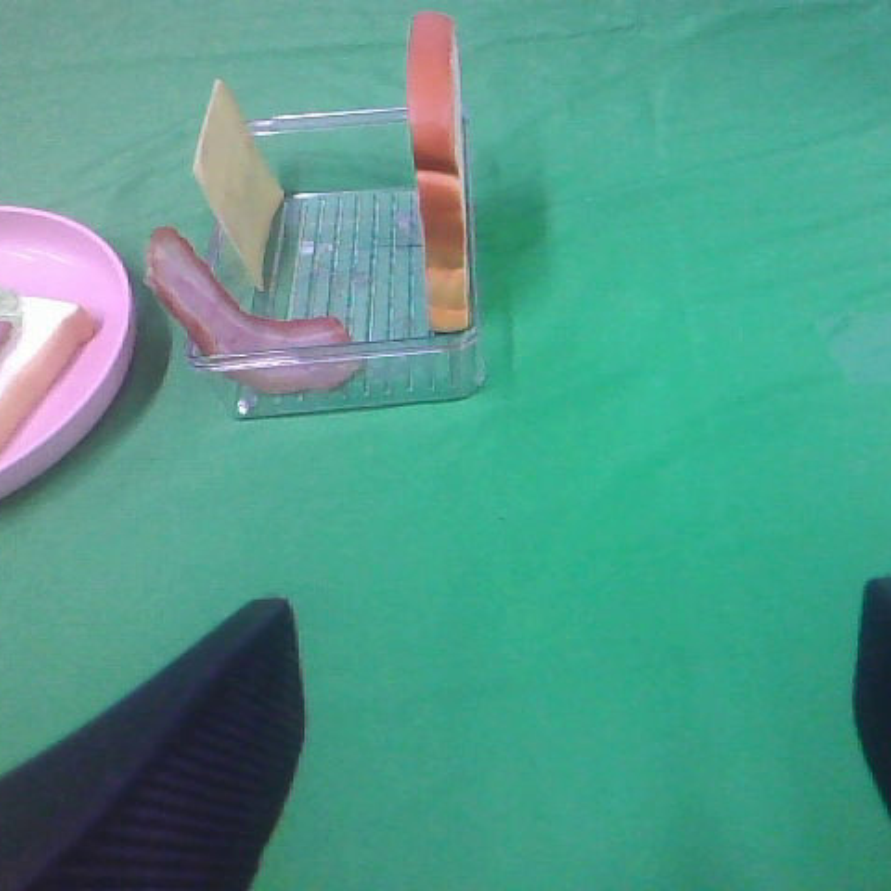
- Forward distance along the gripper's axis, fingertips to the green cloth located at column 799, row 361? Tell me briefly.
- It's 13.6 in.
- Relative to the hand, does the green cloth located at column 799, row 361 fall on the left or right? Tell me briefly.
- Should be right.
